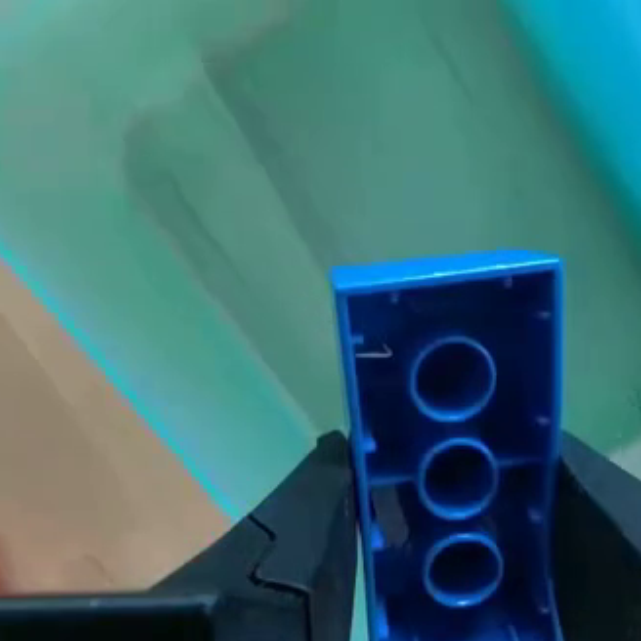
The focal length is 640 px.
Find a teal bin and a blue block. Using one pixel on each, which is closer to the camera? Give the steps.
Teal bin: pixel (190, 149), depth ≈ 17.7 cm
Blue block: pixel (452, 319), depth ≈ 9.2 cm
Comparison: 9.2 < 17.7
Answer: blue block
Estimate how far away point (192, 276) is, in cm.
18.5
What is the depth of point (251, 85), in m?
0.174
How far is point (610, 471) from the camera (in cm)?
8.8
